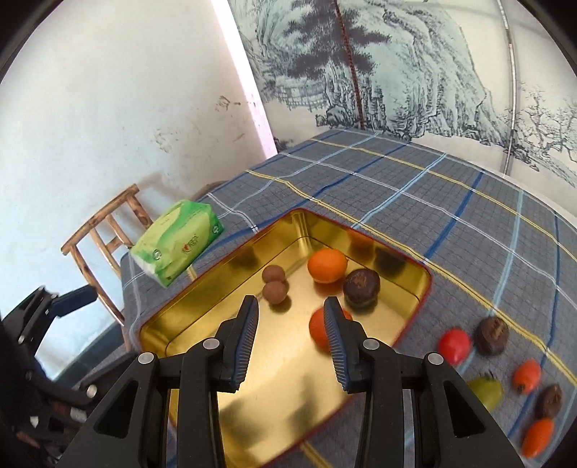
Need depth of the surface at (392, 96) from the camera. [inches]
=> About 19.8 in from the camera.
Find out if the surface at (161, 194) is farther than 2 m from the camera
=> No
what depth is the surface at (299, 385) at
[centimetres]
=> The camera is 16.5 cm from the surface at (299, 385).
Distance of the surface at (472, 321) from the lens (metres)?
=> Roughly 0.155 m.
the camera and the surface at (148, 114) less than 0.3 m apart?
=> No
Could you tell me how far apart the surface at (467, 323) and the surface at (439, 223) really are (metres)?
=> Estimated: 0.151 m.
